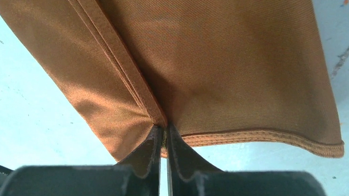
Distance from the claw tips to the cloth located at 210,67 is estimated at 2.3 in.
